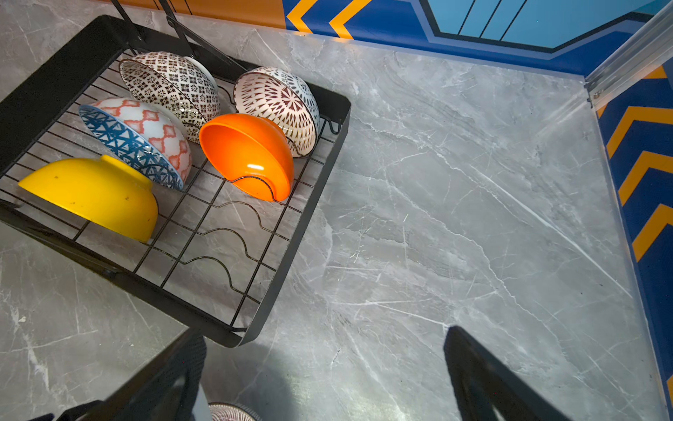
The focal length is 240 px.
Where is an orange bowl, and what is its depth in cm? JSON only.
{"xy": [239, 151], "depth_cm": 28.8}
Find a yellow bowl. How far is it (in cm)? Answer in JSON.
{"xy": [99, 189], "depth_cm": 22.3}
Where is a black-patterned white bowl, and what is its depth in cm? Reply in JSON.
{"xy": [272, 94], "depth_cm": 26.0}
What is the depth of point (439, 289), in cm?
29.0
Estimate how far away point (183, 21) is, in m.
0.461
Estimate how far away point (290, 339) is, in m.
0.270
